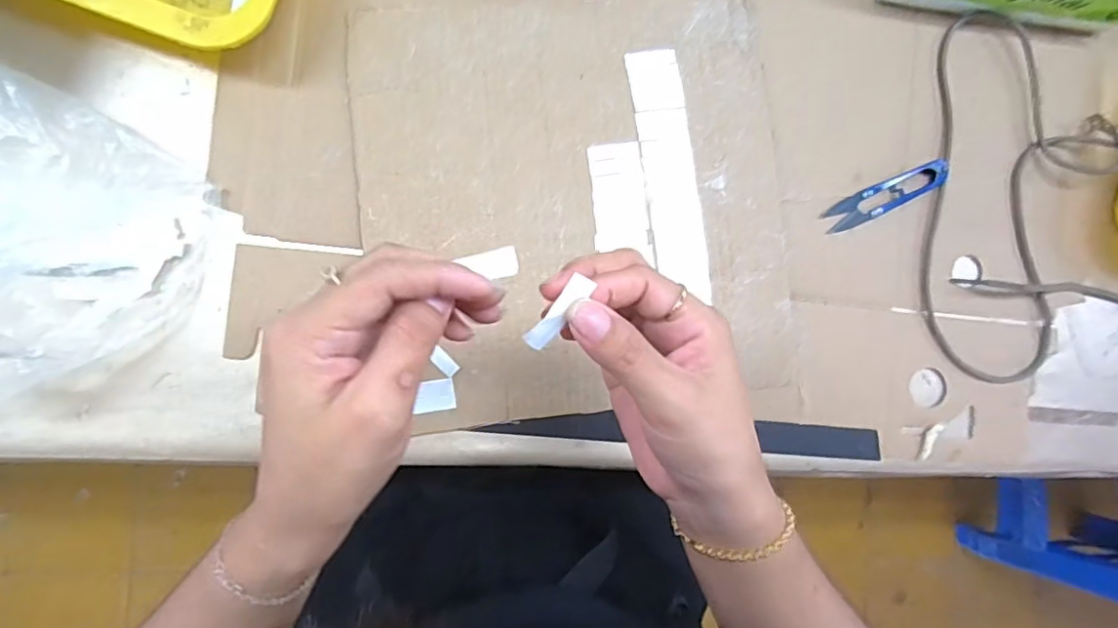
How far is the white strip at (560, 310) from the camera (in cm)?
23.7
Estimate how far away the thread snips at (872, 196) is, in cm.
43.5
